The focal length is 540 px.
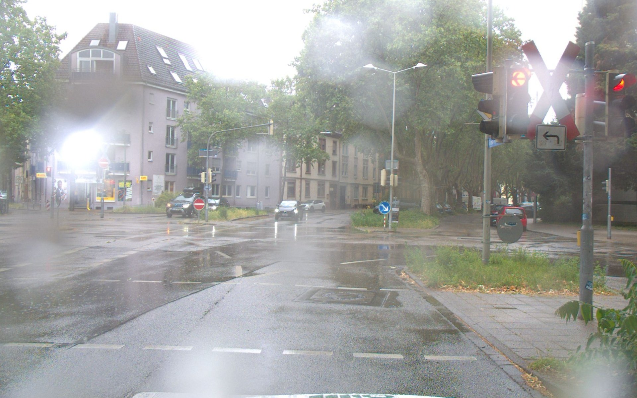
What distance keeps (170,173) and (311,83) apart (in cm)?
2682

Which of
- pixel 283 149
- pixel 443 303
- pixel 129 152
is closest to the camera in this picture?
pixel 443 303

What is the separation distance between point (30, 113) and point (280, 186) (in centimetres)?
3989

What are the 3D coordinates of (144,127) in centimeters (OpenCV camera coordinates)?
(-1770, -642, 5291)

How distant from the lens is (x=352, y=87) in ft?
112

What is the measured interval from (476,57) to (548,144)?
56.9 inches

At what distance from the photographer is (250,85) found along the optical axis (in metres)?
58.1

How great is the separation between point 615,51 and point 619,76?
306 mm

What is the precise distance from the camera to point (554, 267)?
35.6ft

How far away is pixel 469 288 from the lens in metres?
9.21

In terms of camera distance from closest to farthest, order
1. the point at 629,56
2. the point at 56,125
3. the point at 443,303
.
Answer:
1. the point at 629,56
2. the point at 443,303
3. the point at 56,125

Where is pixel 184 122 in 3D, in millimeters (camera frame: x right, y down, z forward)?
(-14949, -7549, 57575)

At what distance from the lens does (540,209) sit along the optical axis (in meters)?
46.1

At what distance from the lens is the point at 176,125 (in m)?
56.6

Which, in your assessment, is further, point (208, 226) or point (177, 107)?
point (177, 107)

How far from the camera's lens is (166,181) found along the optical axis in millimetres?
55543

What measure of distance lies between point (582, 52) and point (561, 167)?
37914 mm

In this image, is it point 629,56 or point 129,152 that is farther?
point 129,152

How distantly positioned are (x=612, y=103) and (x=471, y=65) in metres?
1.86

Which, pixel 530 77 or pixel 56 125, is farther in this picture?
pixel 56 125

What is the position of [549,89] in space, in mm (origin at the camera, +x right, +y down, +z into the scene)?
(2954, -1333, 7017)

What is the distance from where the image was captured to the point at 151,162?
2121 inches

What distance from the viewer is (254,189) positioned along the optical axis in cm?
6868
